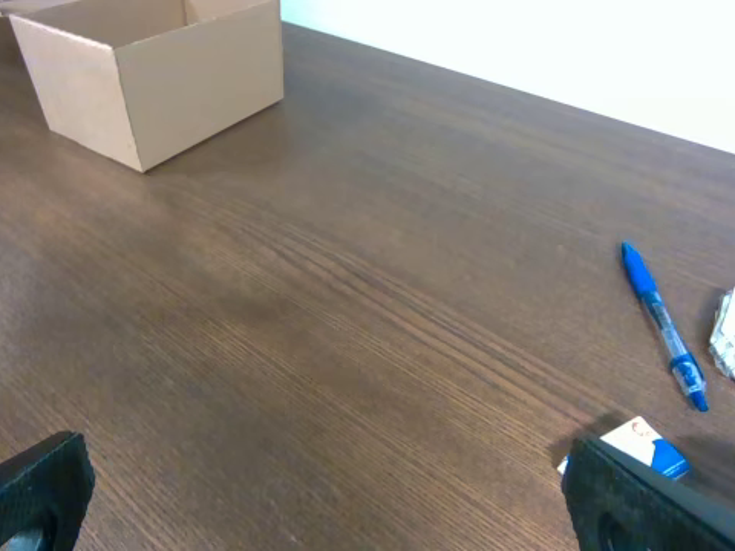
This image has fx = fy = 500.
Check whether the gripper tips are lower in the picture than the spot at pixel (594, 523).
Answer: No.
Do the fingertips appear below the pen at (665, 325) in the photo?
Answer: Yes.
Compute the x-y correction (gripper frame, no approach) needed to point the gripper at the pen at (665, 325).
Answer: Right: 21.1 centimeters, down: 8.7 centimeters.
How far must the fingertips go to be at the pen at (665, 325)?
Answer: About 30.3 centimeters.
